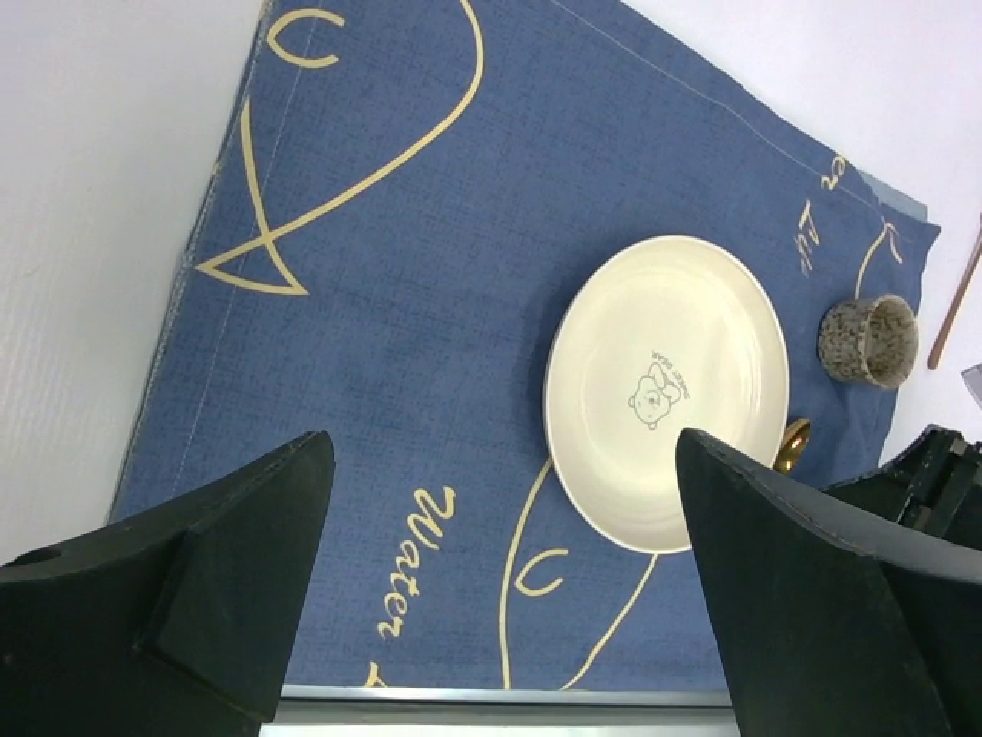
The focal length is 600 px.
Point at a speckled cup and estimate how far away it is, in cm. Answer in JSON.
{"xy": [864, 326], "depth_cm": 43.4}
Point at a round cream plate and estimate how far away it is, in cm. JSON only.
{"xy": [669, 341], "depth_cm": 39.5}
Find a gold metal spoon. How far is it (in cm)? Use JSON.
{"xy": [800, 430], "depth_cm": 44.3}
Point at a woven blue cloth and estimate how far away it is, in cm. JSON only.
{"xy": [438, 161], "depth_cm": 32.3}
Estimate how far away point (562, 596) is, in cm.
37.4
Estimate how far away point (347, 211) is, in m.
0.30
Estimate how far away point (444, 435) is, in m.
0.33
